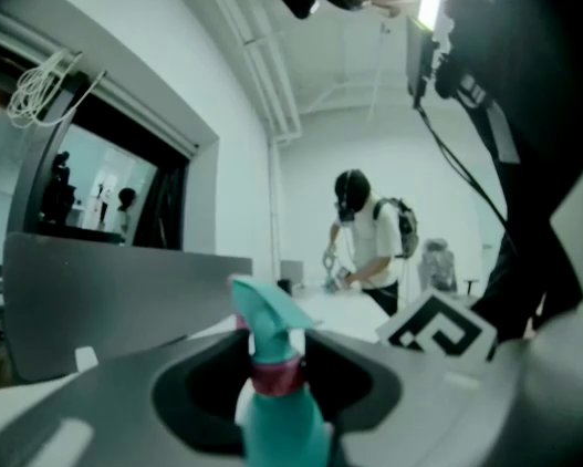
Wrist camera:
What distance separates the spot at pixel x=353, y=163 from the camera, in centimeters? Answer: The camera is 219.1 cm from the spot at pixel x=353, y=163.
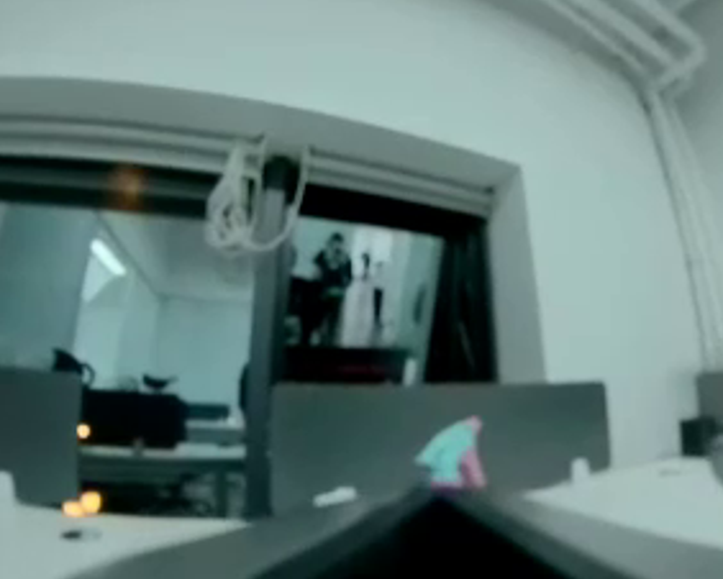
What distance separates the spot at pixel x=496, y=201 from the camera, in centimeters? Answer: The camera is 135.8 cm from the spot at pixel x=496, y=201.
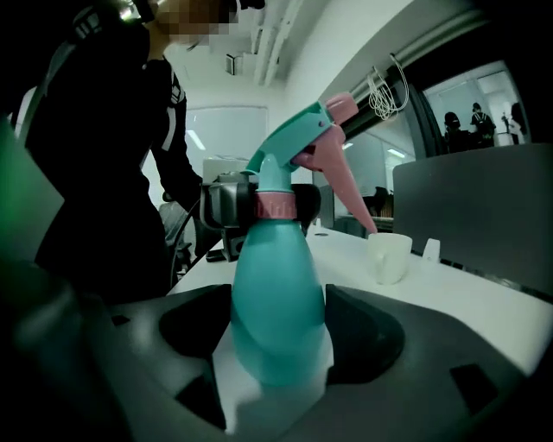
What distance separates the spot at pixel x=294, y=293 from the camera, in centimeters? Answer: The camera is 6.2 cm from the spot at pixel x=294, y=293.
